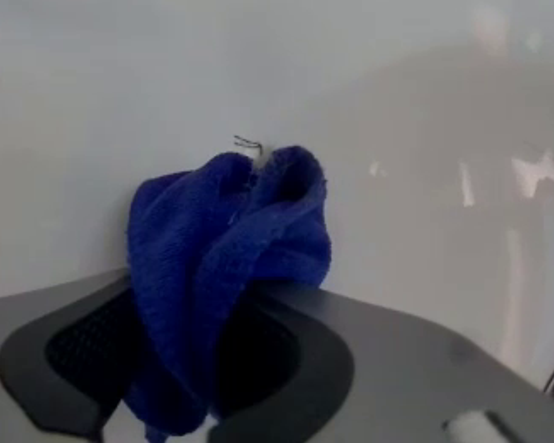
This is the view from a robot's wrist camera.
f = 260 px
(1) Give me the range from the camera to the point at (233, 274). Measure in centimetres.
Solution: 8.3cm.
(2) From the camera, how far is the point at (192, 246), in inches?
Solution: 3.5in.
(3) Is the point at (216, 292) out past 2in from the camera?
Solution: Yes.
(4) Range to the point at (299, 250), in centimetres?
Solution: 10.4cm.
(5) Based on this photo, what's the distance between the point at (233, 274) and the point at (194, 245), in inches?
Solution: 0.7in.
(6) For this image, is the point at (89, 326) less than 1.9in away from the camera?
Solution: No.
